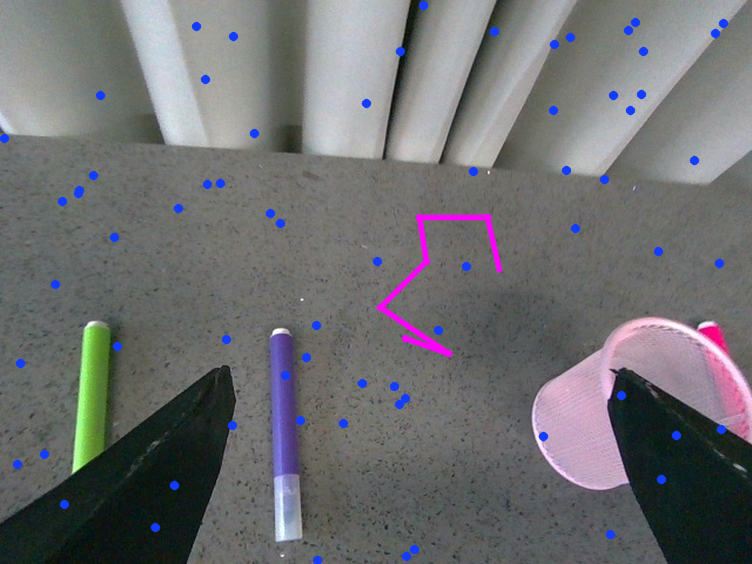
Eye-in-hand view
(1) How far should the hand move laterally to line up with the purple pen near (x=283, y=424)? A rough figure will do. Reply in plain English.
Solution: The lateral shift required before the jaws line up with the purple pen near (x=283, y=424) is 0.07 m left.
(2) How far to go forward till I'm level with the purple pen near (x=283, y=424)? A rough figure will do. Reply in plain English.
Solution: To be level with the purple pen near (x=283, y=424), the gripper must still advance 0.14 m.
